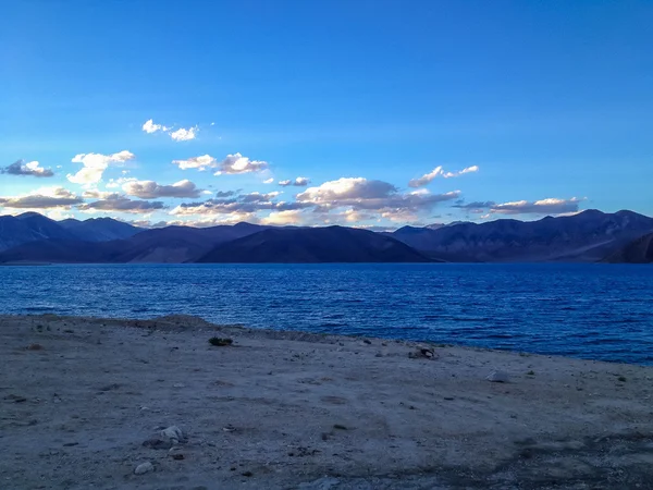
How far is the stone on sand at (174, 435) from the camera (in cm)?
895.3
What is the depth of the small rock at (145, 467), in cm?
762.9
